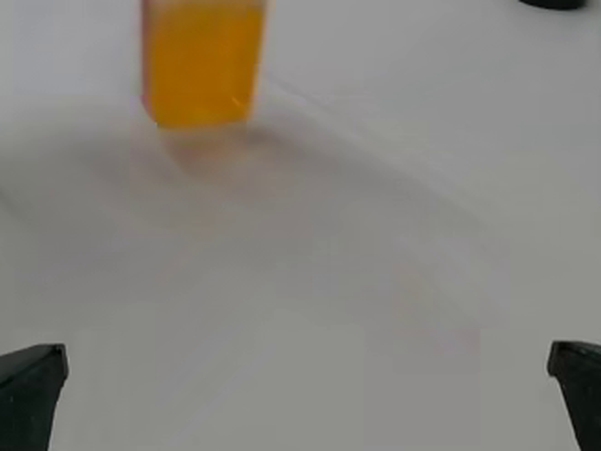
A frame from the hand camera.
Prompt: Measure the point at <136, 196> to the point at <218, 15>, straight line.
A) 0.182 meters
B) 0.100 meters
Response: B) 0.100 meters

Prompt: how far is the point at <276, 230> from the point at <243, 24> in real life
A) 0.070 meters
B) 0.115 meters
Response: B) 0.115 meters

Prompt: Work out how far the point at <99, 212> is from the camera's viewpoint.
A) 0.219 meters
B) 0.335 meters
C) 0.142 meters
D) 0.514 meters
Response: B) 0.335 meters

Prompt: Is the point at <293, 201> out past 0.2 meters from the camera?
A) Yes
B) No
Response: A) Yes

